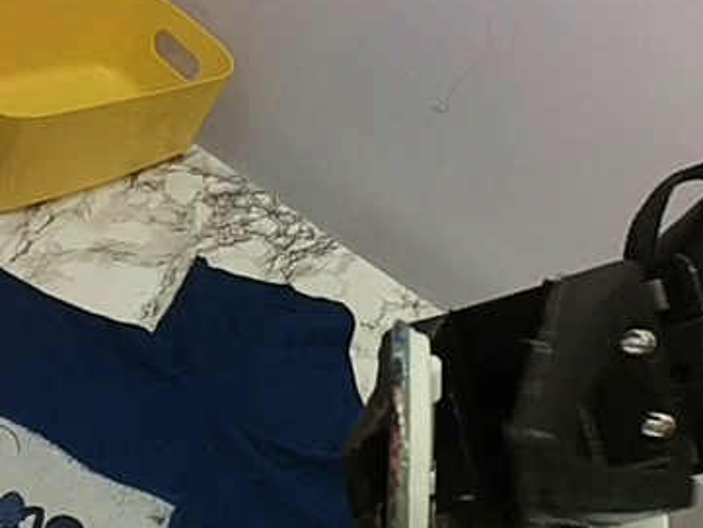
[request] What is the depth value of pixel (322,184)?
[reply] 0.768 meters
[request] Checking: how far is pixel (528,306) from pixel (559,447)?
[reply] 0.063 meters
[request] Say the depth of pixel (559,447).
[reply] 0.115 meters
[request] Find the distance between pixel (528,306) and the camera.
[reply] 0.173 meters
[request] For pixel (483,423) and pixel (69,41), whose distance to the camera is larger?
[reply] Pixel (69,41)
